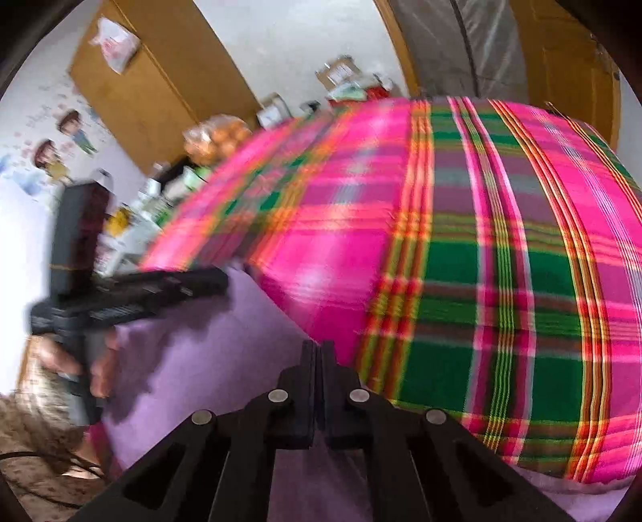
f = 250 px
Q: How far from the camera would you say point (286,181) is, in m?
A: That's 0.280 m.
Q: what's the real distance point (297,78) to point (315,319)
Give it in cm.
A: About 158.8 cm apart.
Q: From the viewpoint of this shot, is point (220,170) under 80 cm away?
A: Yes
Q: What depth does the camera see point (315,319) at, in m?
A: About 0.154 m from the camera.
